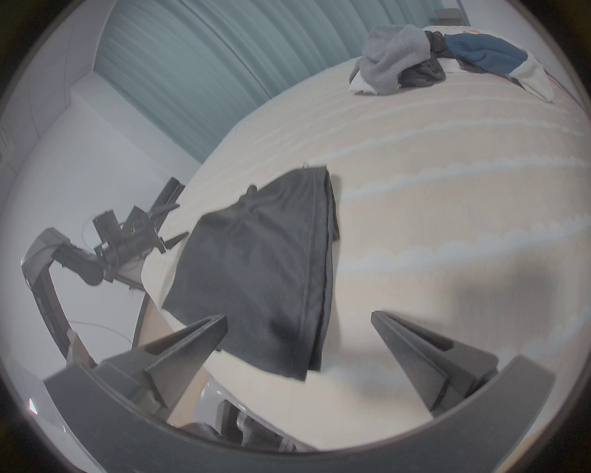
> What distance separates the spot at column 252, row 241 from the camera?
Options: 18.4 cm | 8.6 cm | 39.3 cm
18.4 cm
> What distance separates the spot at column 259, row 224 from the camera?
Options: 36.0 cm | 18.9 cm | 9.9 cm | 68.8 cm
18.9 cm
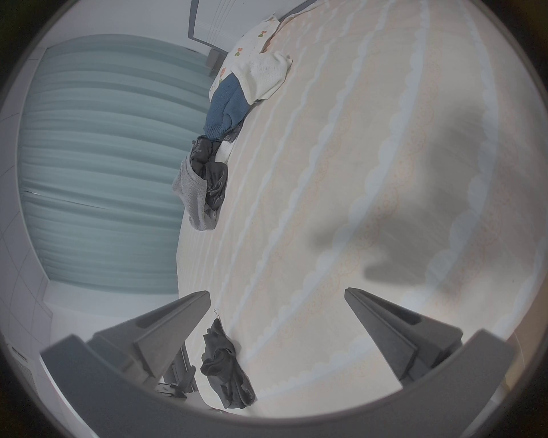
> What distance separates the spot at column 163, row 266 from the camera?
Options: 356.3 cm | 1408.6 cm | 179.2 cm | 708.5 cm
179.2 cm
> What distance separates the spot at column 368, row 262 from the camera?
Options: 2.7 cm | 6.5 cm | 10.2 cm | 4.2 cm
10.2 cm
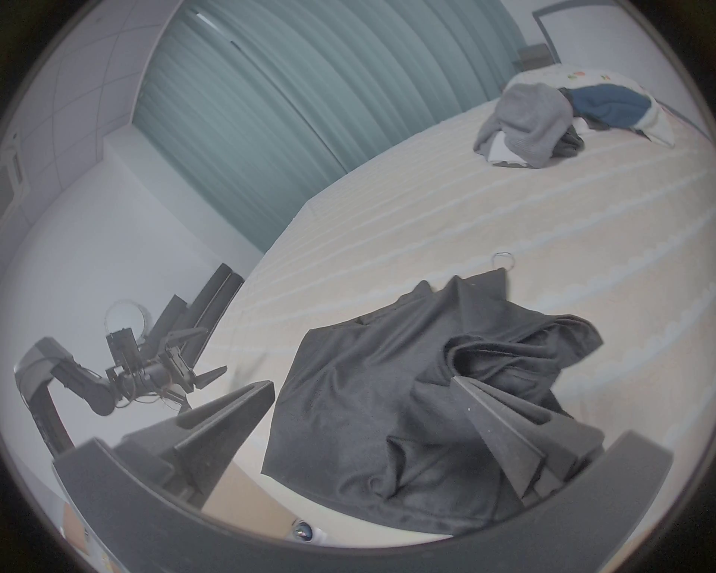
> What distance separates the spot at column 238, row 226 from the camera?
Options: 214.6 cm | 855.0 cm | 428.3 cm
214.6 cm
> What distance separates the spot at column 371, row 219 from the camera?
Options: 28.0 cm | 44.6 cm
44.6 cm
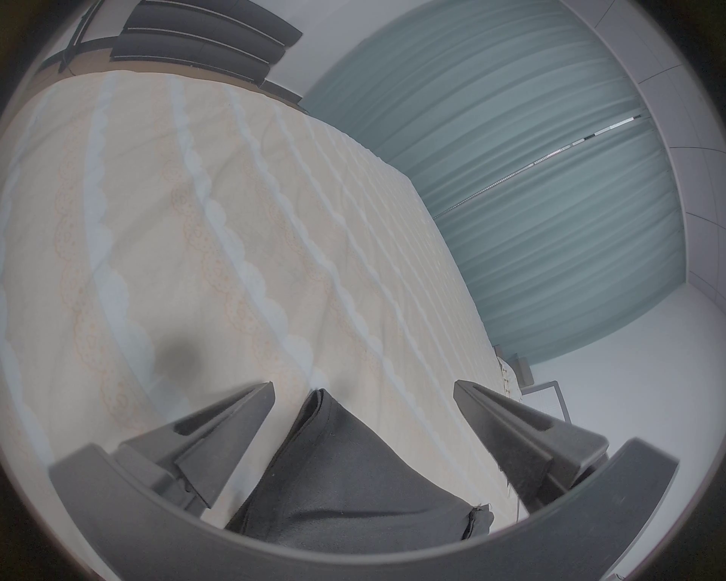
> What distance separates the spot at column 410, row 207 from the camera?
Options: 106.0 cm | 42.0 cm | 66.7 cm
66.7 cm
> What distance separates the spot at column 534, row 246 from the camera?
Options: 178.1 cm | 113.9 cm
113.9 cm
